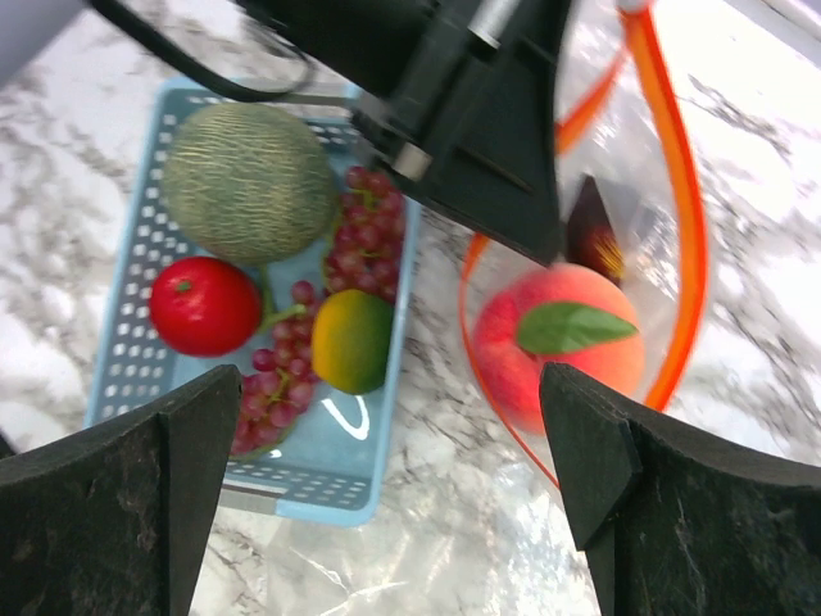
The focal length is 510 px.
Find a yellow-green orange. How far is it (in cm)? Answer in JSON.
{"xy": [352, 326], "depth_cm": 34.1}
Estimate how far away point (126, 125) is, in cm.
47.0
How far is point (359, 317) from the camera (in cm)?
34.5
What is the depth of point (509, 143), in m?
0.183
